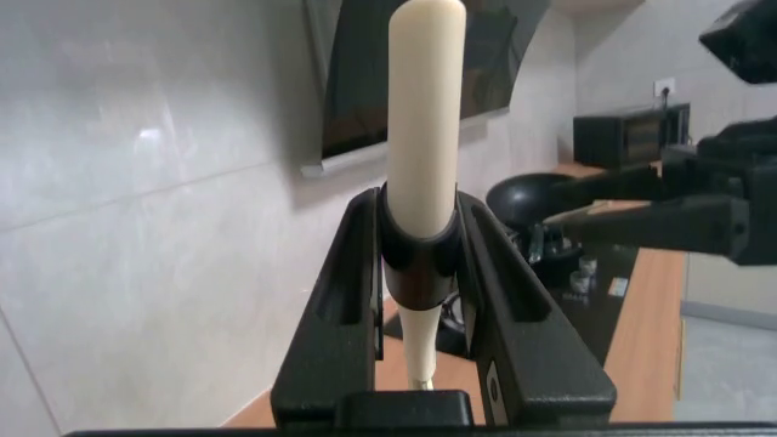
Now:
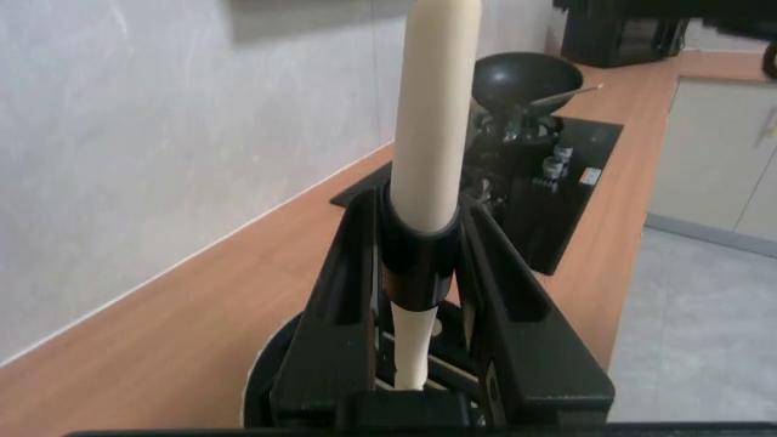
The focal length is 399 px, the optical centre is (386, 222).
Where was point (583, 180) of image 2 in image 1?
[611, 291]
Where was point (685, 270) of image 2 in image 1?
[758, 365]
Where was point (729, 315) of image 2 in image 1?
out of view
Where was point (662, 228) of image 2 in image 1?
[722, 320]
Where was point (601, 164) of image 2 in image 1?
[627, 273]
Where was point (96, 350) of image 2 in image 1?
out of view
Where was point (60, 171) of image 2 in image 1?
[165, 331]
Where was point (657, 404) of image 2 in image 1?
out of view
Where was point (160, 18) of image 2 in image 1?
[242, 203]
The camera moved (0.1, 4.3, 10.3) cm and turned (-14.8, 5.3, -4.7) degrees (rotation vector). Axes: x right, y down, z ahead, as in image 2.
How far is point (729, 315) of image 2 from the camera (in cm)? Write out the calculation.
In image 1: out of view, so can't triangulate
Depth by eye ≈ 156.1 cm
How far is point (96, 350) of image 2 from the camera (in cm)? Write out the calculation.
In image 1: out of view, so can't triangulate
Depth by eye ≈ 47.4 cm
